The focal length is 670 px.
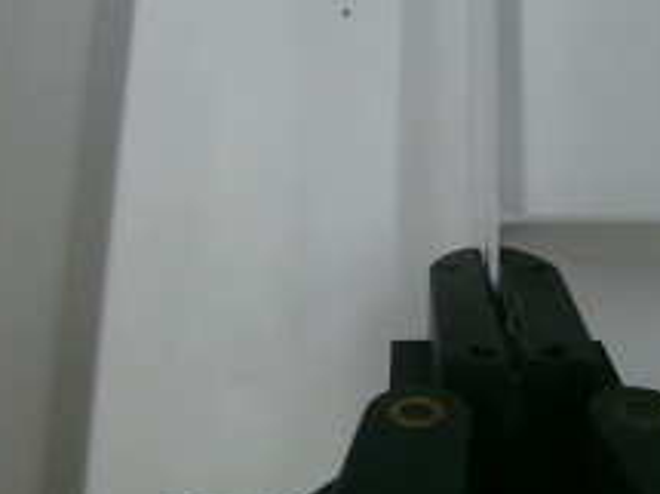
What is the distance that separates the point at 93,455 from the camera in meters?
0.156

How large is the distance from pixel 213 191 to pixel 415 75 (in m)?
0.058

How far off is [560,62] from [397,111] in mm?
42

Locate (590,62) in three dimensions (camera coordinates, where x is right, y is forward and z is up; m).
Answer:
(0.065, 0.160, 0.046)

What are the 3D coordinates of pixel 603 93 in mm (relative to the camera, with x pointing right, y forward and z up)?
(67, 157, 38)

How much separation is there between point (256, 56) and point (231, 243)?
0.050 metres

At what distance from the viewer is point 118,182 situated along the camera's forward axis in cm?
17.5

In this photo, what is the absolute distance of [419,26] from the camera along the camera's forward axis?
0.171m

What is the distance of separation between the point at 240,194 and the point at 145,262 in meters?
0.028

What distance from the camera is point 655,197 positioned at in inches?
5.82

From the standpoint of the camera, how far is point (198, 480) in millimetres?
148

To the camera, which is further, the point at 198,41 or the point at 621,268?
the point at 198,41

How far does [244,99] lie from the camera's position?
0.174 metres

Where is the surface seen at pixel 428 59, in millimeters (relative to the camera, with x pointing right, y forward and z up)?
(25, 168, 47)

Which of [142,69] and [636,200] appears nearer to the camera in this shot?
[636,200]

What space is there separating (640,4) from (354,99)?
2.99 inches

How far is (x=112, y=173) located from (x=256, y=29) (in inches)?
2.05

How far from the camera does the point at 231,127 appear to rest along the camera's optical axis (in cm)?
17.3

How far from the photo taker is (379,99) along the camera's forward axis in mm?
168

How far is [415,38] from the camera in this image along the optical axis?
170 mm
